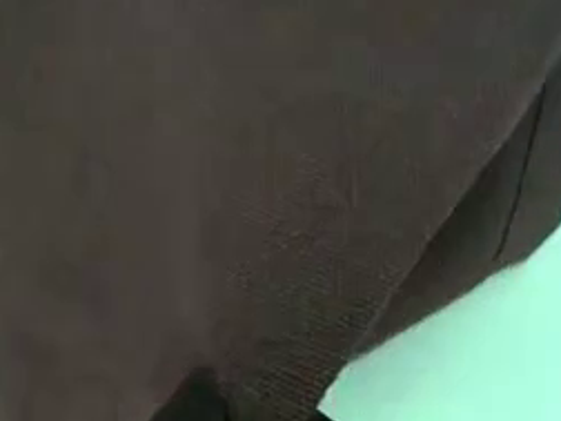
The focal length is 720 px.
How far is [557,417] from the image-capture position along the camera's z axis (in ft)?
0.70

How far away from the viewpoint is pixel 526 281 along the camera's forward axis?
0.706 ft

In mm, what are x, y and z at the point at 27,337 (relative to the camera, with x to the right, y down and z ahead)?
(-69, 35, 188)

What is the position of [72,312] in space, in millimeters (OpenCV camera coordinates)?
(-56, 27, 187)

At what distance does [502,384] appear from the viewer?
21.2cm

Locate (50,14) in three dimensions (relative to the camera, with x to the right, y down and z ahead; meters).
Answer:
(-0.062, -0.053, 0.192)

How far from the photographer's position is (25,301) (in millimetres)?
188

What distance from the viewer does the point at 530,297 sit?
0.21 m

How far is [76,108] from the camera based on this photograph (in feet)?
0.62

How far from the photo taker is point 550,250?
0.22m

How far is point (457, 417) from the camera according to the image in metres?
0.21

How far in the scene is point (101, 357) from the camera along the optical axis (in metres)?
0.18
